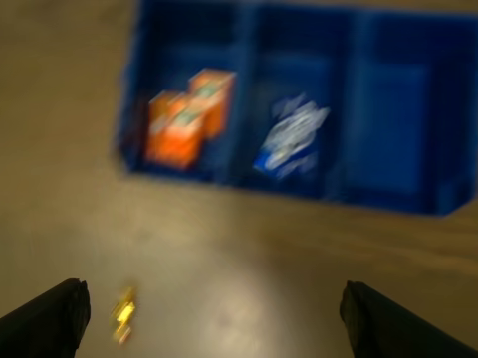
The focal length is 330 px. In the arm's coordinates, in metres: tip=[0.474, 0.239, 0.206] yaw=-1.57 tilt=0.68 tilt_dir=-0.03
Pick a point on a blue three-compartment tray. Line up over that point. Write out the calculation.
Blue three-compartment tray: pixel (384, 65)
Where the gripper would land: (233, 229)
Error right in the picture ≈ 0.146 m
Error up in the picture ≈ 0.161 m
Picture right, in the arm's axes = (cos(yaw), sin(yaw)) = (cos(-1.57), sin(-1.57)) = (0.001, -1.000)
Picture up, in the arm's axes = (-sin(yaw), cos(yaw)) = (1.000, 0.001)
Move = error right × picture right + error up × picture up = 0.146 × (0.001, -1.000) + 0.161 × (1.000, 0.001) = (0.161, -0.146) m
Target = tip + move = (0.474, 0.239) + (0.161, -0.146) = (0.635, 0.093) m
Length of the move = √(0.161² + (-0.146)²) = 0.217 m
Lined up before moving (within 0.02 m)? 0.217 ≥ 0.02, so no
